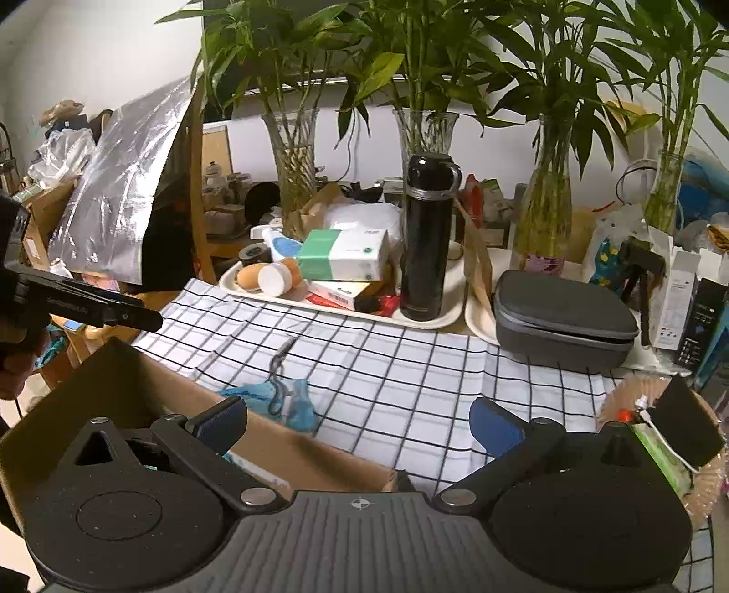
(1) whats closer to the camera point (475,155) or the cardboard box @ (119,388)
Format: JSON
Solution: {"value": "cardboard box @ (119,388)"}
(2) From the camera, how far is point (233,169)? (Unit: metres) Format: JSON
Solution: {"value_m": 1.262}
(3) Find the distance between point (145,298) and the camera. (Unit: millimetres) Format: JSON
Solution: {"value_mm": 657}
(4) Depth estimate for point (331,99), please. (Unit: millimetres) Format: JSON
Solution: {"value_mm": 988}
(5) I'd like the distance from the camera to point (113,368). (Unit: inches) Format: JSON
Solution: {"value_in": 9.4}
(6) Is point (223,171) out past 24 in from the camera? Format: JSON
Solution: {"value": true}
